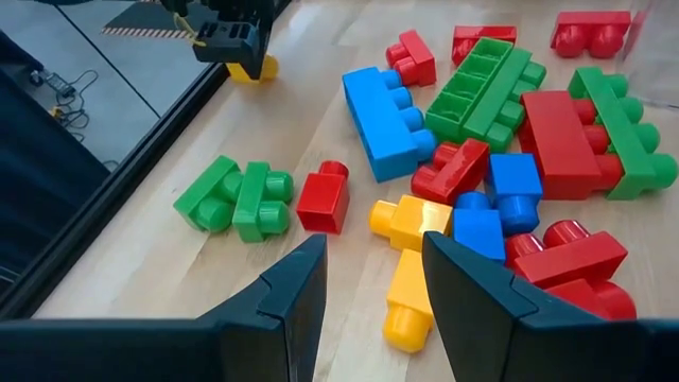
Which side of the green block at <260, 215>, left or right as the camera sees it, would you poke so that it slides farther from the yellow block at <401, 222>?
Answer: right
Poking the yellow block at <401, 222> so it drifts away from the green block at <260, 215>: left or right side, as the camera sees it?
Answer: left
